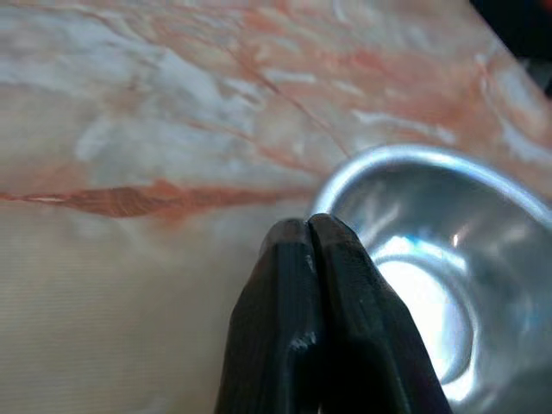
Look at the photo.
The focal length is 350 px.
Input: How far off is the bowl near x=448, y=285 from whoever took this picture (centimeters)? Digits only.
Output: 16.7
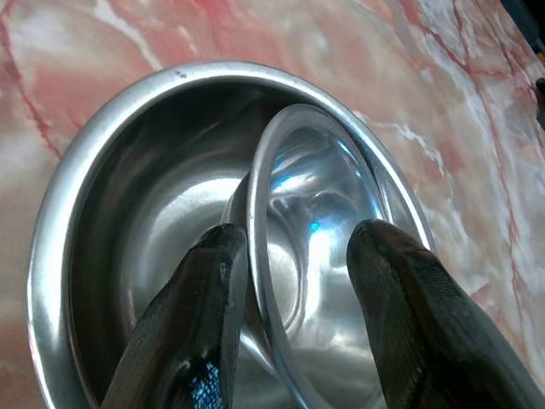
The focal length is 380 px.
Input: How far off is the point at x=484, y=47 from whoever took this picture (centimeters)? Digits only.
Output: 49.1
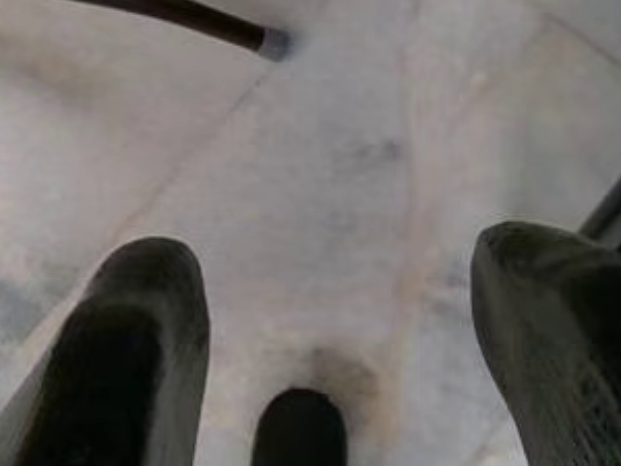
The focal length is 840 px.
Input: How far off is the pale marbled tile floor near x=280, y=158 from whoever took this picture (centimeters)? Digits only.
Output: 67.4
